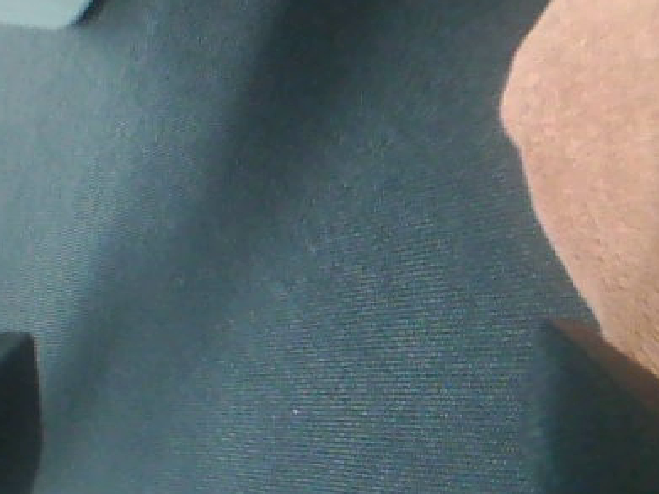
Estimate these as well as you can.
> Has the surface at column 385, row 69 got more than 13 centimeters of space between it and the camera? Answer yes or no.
yes
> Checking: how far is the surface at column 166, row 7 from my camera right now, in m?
0.355 meters
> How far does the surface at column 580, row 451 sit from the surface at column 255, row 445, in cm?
22.4 centimeters
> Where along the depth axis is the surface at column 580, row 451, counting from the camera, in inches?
4.2 inches
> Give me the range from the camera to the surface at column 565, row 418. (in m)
0.111 meters
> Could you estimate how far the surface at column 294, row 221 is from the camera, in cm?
30.0 centimeters
